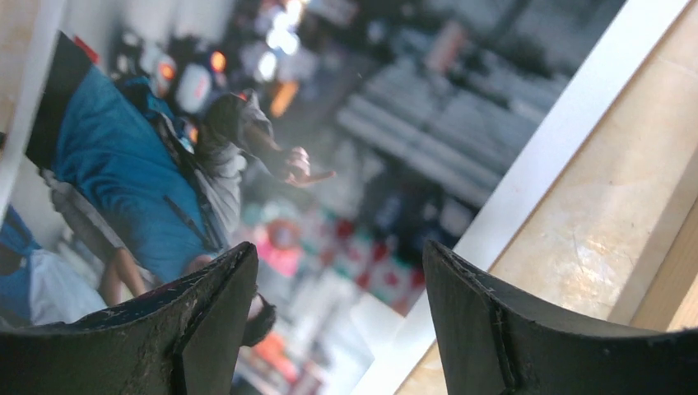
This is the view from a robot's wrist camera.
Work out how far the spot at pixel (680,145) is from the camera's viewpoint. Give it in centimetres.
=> 13.5 cm
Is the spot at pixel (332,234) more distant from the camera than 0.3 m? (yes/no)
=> no
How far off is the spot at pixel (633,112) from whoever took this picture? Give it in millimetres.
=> 138 mm
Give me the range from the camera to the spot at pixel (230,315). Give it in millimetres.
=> 114 mm
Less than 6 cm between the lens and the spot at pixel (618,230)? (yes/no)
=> no
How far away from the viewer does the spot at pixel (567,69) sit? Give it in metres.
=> 0.142 m
